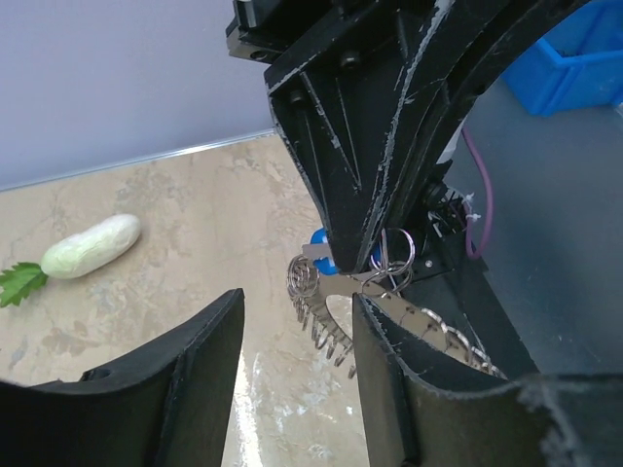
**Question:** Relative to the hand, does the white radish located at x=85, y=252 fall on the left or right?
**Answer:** left

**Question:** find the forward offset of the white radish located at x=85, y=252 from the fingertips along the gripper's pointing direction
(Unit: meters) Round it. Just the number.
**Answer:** 0.23

